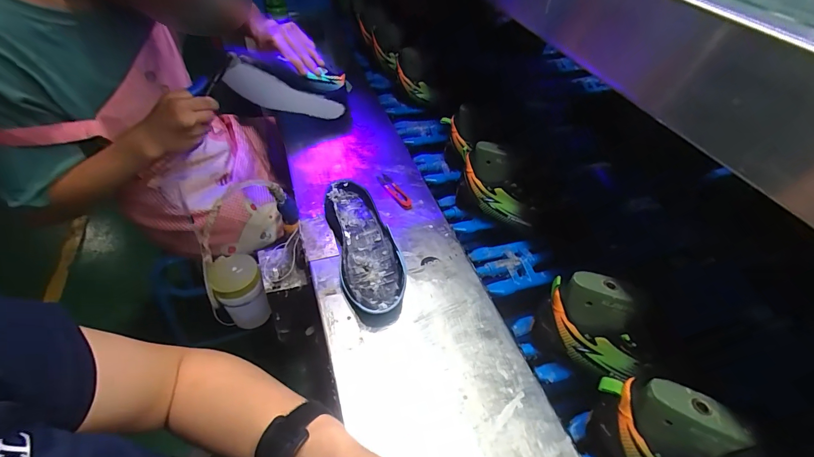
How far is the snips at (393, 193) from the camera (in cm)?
66.1
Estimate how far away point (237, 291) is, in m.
0.58
